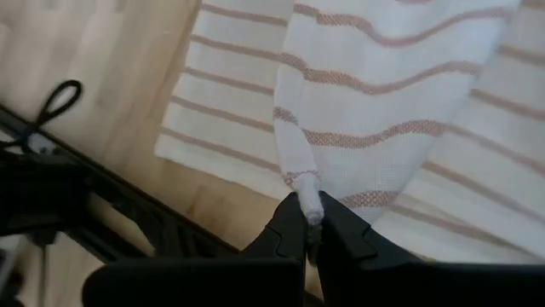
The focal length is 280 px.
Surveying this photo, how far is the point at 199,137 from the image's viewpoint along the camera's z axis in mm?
275

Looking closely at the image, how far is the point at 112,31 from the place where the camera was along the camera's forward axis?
1.033 feet

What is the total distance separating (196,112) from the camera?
278 mm

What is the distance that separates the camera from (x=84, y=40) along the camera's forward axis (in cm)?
32.6

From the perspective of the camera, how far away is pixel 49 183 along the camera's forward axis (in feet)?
0.81

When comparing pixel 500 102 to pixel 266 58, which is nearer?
pixel 500 102

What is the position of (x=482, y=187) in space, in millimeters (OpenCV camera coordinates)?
(156, 23, 205)

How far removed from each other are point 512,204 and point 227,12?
0.962ft

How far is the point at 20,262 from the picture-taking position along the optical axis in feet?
1.07

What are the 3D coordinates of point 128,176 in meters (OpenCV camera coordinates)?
(-0.158, 0.021, 0.296)

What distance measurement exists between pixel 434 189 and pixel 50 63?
446mm

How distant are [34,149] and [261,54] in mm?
278

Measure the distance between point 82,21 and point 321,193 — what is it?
0.38 meters

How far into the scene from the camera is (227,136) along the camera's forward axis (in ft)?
0.88

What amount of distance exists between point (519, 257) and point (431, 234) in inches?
2.21

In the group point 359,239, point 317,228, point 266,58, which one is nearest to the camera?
point 359,239

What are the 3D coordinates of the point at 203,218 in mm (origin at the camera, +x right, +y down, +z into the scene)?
(-69, 60, 266)

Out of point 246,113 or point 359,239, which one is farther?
point 246,113

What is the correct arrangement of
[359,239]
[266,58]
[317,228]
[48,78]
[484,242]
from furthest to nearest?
[48,78] > [266,58] > [484,242] > [317,228] > [359,239]

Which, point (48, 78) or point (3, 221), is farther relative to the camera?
point (48, 78)

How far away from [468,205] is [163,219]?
253 millimetres

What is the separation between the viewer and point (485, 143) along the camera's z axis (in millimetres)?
207

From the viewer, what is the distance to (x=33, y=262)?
12.54 inches
